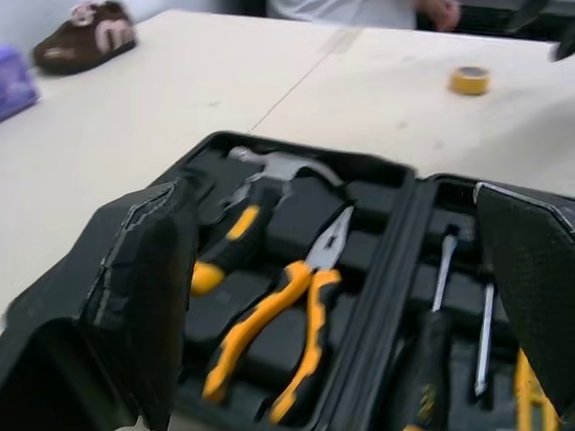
Could you tell me the width of the tape roll? Tell me briefly.
Roughly 44mm.

